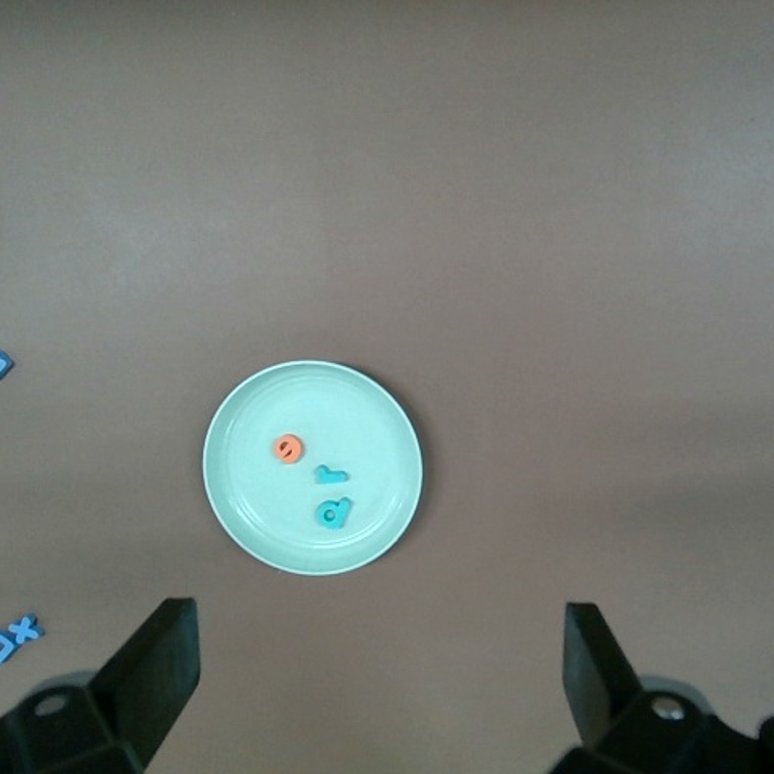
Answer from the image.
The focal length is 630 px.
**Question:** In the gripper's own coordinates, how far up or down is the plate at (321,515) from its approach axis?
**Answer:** Move 106 mm down.

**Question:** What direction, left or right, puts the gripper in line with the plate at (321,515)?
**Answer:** Going by the photo, left.

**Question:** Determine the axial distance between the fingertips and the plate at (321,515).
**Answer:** About 410 mm along the axis.

